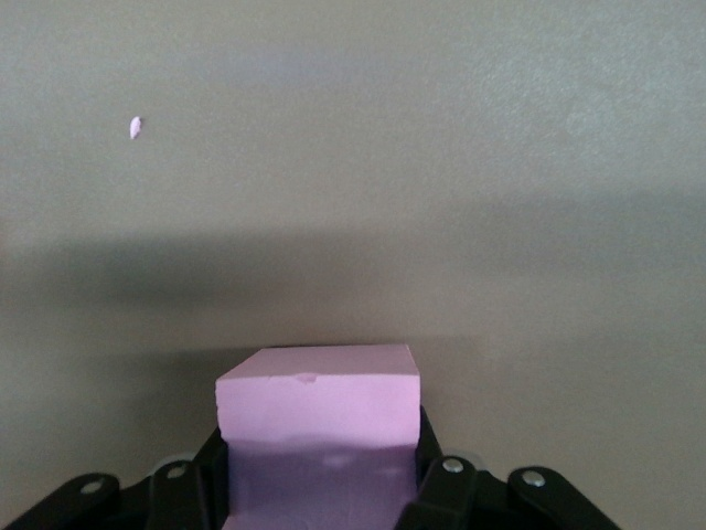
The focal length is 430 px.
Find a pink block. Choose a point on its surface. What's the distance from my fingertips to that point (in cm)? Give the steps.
Where the fingertips would meet: at (327, 422), depth ≈ 16.4 cm
Pink block: at (320, 422), depth ≈ 12.5 cm
Forward = object depth - fingertip depth = 12.5 - 16.4 = -3.9 cm
Right of the fingertips ≈ 0.0 cm
Down from the fingertips ≈ -1.4 cm
Distance = √(forward² + right² + down²) = √((-3.9)² + 0.0² + (-1.4)²) = 4.1 cm
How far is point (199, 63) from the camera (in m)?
0.16
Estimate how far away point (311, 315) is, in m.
0.18
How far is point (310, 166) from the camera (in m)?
0.17
